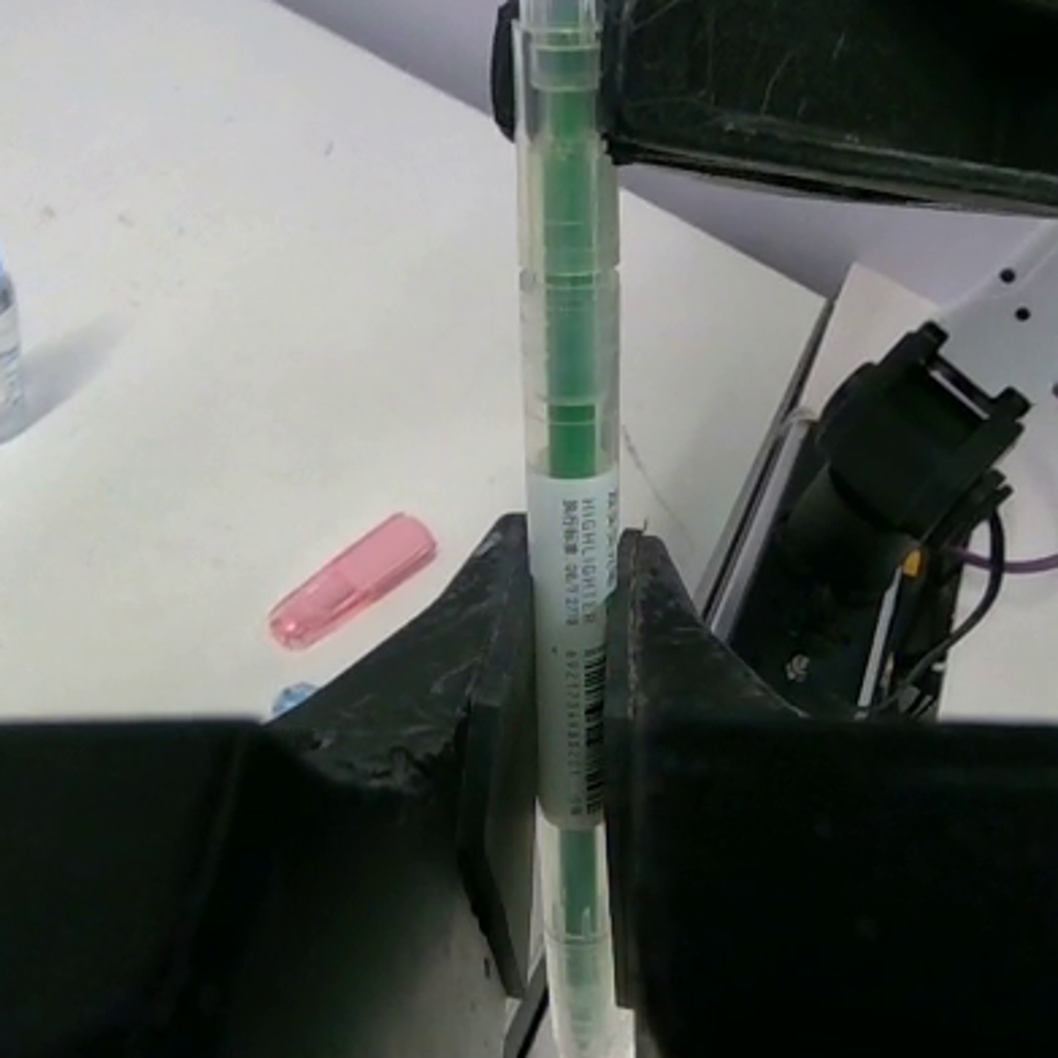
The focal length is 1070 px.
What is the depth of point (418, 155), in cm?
70.8
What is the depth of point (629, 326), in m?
0.66
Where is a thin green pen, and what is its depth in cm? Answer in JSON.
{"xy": [575, 317], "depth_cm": 10.2}
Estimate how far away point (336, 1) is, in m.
0.80
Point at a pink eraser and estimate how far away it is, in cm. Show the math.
Location: (350, 577)
Endpoints: (276, 640), (426, 528)
Size in the image = √((426 - 276)² + (640 - 528)²) = 187 px
Real size ≈ 8.4 cm
Depth = focal length × real size / size in the image = 1070 × 8.4 / 187 = 48.1 cm
